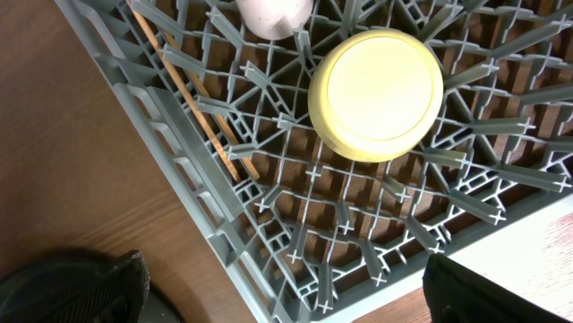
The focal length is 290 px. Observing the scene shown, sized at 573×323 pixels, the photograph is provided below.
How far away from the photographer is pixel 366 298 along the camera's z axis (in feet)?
1.044

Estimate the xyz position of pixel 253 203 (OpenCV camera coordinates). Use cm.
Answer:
(-3.5, 5.0, 34.2)

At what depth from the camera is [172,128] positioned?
29.2 cm

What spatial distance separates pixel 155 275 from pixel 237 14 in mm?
345

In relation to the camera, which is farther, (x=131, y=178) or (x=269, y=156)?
(x=131, y=178)

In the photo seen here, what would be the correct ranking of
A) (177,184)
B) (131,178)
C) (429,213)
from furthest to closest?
1. (131,178)
2. (429,213)
3. (177,184)

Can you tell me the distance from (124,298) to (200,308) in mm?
341

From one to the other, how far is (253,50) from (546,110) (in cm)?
31.7

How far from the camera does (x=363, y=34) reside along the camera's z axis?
0.764ft

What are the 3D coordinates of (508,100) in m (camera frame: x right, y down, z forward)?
(0.236, -0.064, 0.303)

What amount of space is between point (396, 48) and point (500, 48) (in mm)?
128

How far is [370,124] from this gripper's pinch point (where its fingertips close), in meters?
0.168

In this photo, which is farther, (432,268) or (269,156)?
(269,156)

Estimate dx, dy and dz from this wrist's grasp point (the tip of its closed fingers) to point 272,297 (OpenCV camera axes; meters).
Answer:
(-0.011, 0.103, 0.197)

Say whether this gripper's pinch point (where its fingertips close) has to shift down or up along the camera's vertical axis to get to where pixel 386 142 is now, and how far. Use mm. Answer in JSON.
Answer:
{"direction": "up", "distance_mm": 50}

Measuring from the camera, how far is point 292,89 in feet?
1.036

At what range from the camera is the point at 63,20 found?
14.56 inches

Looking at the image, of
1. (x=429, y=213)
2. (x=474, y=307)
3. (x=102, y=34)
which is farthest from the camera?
(x=429, y=213)

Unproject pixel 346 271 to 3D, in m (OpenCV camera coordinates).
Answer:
(0.072, 0.126, 0.330)

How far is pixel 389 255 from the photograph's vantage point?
33.0 centimetres

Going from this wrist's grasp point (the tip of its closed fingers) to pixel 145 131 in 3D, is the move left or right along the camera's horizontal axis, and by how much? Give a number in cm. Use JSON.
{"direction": "left", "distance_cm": 12.3}

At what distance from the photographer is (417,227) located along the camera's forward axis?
290 millimetres

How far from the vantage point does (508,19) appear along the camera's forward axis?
28.1cm

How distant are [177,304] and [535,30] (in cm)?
47.6

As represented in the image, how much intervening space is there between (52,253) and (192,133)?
0.282m

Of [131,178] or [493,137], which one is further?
[131,178]

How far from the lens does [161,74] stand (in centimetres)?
34.0
